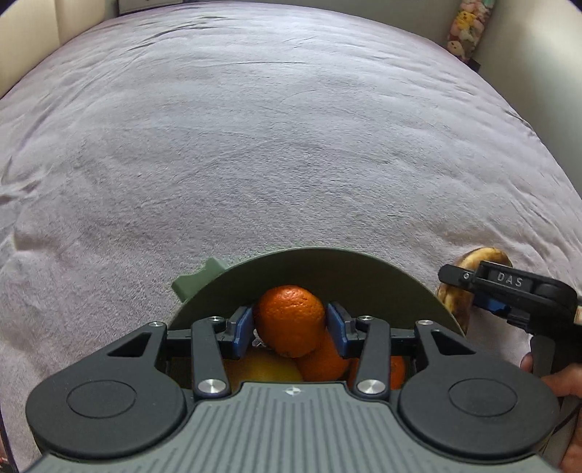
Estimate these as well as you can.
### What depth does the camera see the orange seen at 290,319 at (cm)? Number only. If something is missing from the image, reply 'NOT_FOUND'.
13.2

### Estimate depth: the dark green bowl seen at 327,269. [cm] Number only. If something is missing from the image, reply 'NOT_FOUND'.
16.9

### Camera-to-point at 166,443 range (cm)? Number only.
4.0

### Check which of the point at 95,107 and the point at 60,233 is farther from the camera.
point at 95,107

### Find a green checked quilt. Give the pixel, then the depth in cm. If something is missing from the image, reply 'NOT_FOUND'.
NOT_FOUND

